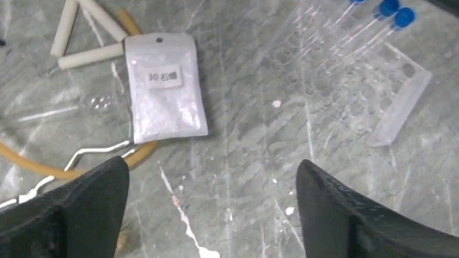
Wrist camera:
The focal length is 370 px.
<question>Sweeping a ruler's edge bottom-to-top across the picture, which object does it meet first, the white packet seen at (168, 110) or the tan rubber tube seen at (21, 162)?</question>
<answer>the tan rubber tube</answer>
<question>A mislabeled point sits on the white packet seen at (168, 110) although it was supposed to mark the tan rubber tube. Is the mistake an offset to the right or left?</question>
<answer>right</answer>
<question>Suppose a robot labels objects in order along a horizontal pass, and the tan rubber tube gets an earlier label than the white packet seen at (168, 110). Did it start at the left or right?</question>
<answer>left</answer>
